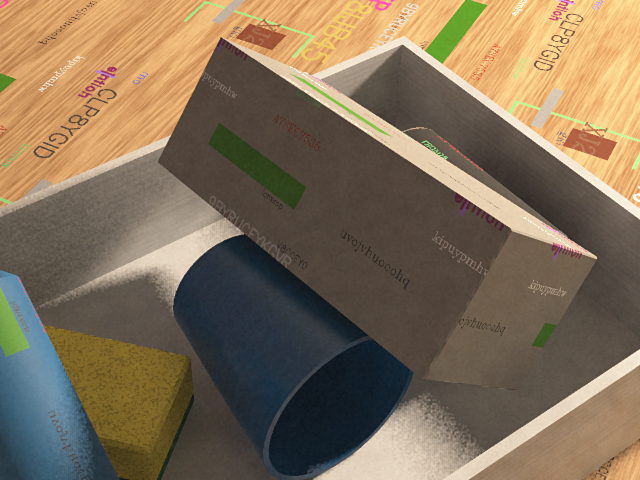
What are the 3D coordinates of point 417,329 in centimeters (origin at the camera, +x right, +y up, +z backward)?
(4.1, -3.7, -48.1)

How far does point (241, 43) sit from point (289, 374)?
1.242 feet

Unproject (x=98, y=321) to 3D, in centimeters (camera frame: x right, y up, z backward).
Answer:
(-12.0, -4.4, -62.7)

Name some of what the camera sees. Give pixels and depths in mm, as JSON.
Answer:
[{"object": "cup", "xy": [277, 351], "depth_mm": 511}]

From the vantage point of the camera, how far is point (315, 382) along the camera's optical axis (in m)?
0.585

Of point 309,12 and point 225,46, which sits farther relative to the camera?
point 309,12

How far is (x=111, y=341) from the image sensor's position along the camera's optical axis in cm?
57.2

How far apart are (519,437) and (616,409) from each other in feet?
0.231

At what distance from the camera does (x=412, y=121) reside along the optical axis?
0.722 metres

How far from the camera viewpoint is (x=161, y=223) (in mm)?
657

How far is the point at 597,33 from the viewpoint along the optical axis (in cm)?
84.3

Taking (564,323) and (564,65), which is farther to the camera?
(564,65)

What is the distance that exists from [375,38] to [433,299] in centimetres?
39.1

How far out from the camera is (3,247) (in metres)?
0.593

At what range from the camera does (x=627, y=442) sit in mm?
576

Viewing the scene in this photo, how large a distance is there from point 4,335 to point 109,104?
32.3 cm

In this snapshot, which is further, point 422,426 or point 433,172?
point 422,426

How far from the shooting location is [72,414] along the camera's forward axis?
48.1 cm
